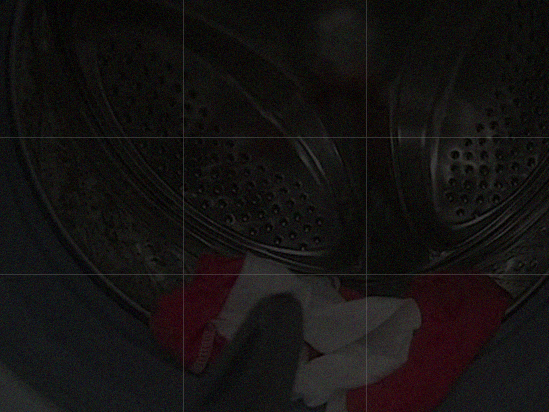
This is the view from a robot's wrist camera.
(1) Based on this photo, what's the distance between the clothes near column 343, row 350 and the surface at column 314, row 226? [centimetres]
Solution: about 29.0 cm
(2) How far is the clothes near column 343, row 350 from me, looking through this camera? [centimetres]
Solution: about 37.1 cm
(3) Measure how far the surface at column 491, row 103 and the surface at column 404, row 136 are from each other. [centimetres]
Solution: about 8.8 cm
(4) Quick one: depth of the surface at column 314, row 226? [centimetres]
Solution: about 65.5 cm
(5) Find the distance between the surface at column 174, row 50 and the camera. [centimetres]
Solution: about 60.7 cm
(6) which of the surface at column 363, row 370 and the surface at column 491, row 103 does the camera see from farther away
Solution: the surface at column 491, row 103
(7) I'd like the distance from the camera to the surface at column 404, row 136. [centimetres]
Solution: about 60.8 cm
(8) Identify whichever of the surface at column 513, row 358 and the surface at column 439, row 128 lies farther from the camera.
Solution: the surface at column 439, row 128
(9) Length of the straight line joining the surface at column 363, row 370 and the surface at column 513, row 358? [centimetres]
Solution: about 8.3 cm
